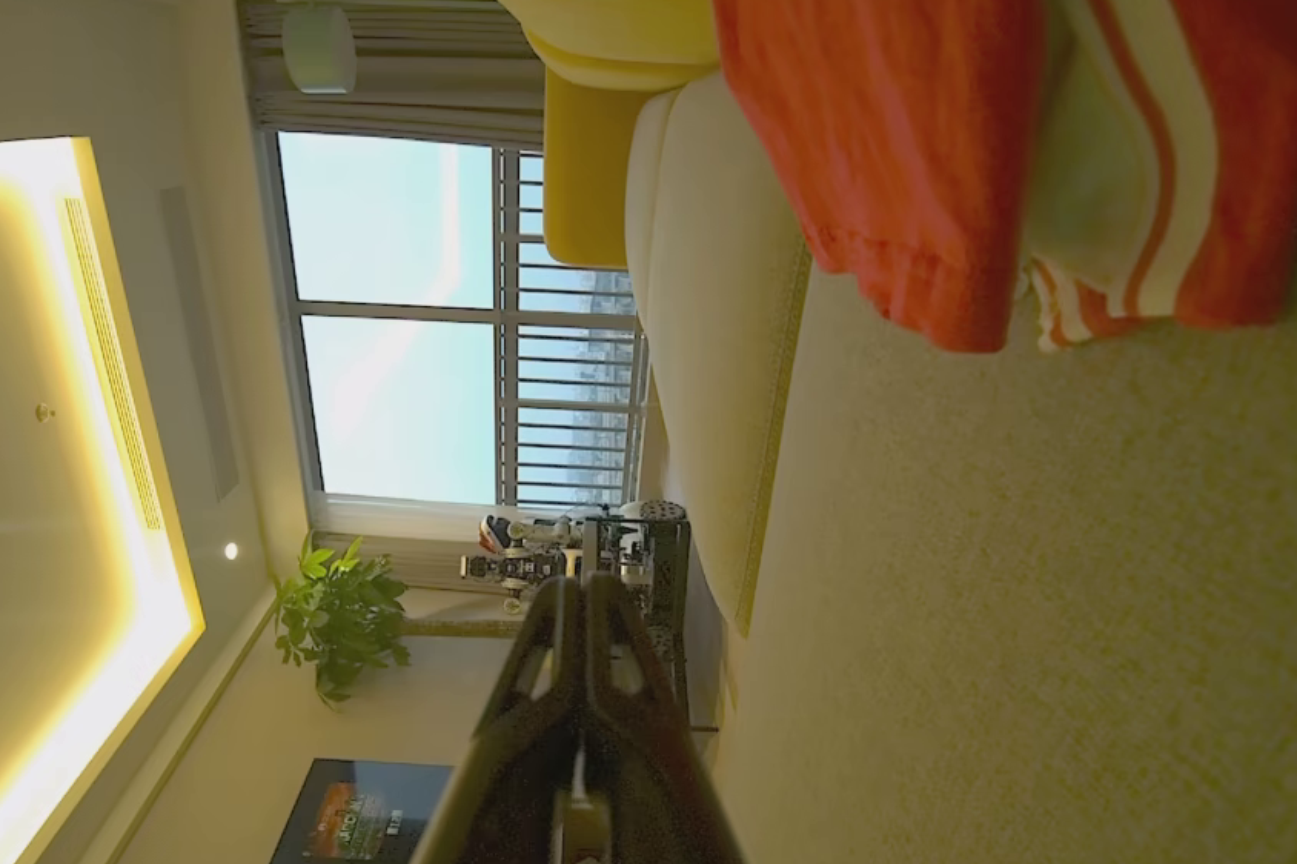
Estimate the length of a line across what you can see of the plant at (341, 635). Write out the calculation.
Real size ≈ 73.0 cm
Edge pixels: (339, 556), (344, 699)
Apparent size = √((344 - 339)² + (699 - 556)²) = 143 px
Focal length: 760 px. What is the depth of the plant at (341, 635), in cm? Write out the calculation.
Distance from the camera = focal length × real size / apparent size = 760 × 73.0 / 143 = 388.0 cm
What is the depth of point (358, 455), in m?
4.572
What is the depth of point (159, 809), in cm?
313.3
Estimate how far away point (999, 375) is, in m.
0.202
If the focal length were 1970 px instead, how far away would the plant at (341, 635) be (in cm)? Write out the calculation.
Distance from the camera = focal length × real size / apparent size = 1970 × 73.0 / 143 = 1005.7 cm
